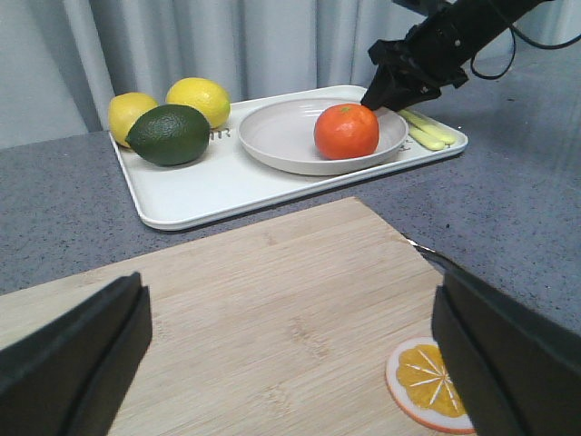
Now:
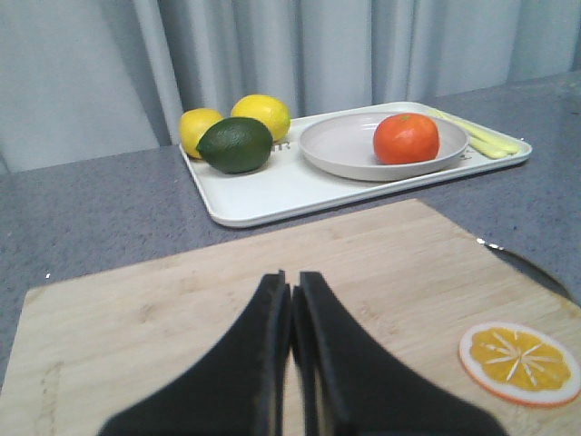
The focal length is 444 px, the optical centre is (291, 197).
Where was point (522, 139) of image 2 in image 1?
[459, 128]
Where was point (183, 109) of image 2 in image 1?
[114, 91]
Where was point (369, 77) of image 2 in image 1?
[313, 58]
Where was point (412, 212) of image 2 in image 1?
[350, 212]
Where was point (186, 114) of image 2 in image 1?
[116, 99]
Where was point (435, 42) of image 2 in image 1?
[380, 22]
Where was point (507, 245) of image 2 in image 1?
[440, 246]
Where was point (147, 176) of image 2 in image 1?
[72, 169]
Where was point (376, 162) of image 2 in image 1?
[317, 154]
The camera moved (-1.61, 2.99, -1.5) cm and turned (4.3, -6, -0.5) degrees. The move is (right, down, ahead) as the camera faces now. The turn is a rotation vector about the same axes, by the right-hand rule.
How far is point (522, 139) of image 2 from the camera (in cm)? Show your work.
Same point in image 1: (459, 128)
Lens distortion: small
Corrected for the turn = (459, 128) rotated by (-4.3, 6, 0.5) degrees = (513, 161)
Parallax in y = 161 - 139 = 22 px
Pixels from centre = 161 - 197 = -36 px
Depth = (focal length · move down - pixels from centre · move ahead) / parallax = (444 · 2.99 - (-36) · (-1.5)) / 22 = (1327.56 - 54) / 22 = 1273.56 / 22 = 57.9 cm
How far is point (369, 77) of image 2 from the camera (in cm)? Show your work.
Same point in image 1: (313, 58)
Lens distortion: small
Corrected for the turn = (313, 58) rotated by (-4.3, 6, 0.5) degrees = (360, 93)
Parallax in y = 93 - 77 = 16 px
Pixels from centre = 93 - 197 = -104 px
Depth = (focal length · move down - pixels from centre · move ahead) / parallax = (444 · 2.99 - (-104) · (-1.5)) / 16 = (1327.56 - 156) / 16 = 1171.56 / 16 = 73.2 cm
